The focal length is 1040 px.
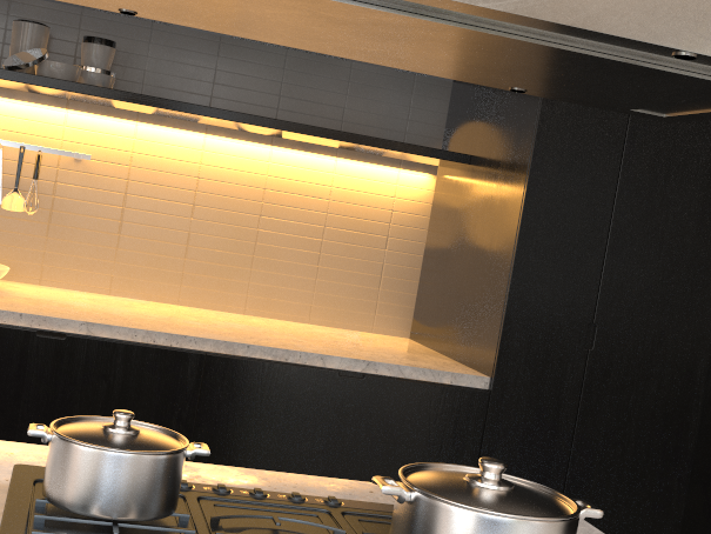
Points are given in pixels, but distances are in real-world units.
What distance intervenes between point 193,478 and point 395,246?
10.3ft

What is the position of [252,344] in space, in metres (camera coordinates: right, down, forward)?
(-0.38, 0.28, 3.77)

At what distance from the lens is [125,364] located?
3.61 metres

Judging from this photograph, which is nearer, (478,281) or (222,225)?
(478,281)

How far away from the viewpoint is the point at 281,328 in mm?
4438

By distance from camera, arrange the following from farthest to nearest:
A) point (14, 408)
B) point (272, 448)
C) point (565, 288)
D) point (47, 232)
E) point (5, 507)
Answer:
point (47, 232) → point (565, 288) → point (272, 448) → point (14, 408) → point (5, 507)

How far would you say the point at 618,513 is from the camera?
4.16 metres

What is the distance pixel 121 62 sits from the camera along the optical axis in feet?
14.8

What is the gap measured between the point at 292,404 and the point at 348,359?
0.87 ft

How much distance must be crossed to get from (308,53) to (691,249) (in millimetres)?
1854

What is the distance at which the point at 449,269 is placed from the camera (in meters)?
4.58

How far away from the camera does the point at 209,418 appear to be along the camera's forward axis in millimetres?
3710

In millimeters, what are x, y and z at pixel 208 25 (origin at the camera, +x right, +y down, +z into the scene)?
(-219, -360, 1538)

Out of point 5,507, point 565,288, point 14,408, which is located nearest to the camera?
point 5,507

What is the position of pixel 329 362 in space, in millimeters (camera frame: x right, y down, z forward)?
(-96, 352, 3837)

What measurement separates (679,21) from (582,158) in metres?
2.80

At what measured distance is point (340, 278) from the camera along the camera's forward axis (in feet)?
15.9

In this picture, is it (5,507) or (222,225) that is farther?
(222,225)

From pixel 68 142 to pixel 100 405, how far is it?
1.39m

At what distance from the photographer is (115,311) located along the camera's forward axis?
13.3ft

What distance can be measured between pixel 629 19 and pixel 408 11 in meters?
0.26

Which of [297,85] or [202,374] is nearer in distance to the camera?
[202,374]

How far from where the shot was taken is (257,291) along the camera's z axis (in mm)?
4748
